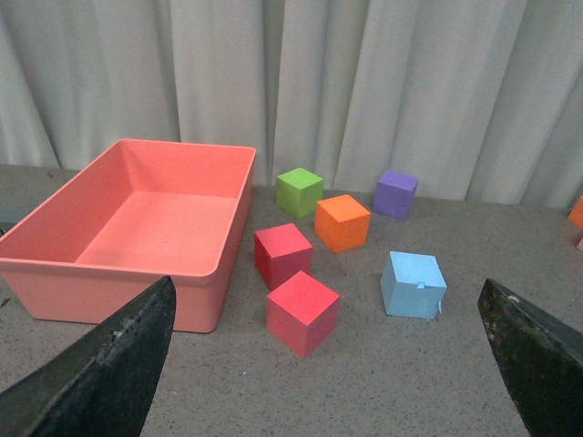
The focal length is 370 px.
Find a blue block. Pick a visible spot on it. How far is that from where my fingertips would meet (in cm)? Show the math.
Where the fingertips would meet: at (327, 289), depth ≈ 10.2 cm
Blue block: at (414, 286), depth ≈ 43.0 cm
Forward = object depth - fingertip depth = 43.0 - 10.2 = 32.8 cm
Right of the fingertips ≈ 13.6 cm
Down from the fingertips ≈ 5.6 cm
Distance = √(forward² + right² + down²) = √(32.8² + 13.6² + 5.6²) = 35.9 cm
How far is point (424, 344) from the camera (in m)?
0.43
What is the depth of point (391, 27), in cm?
56.3
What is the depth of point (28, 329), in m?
0.41
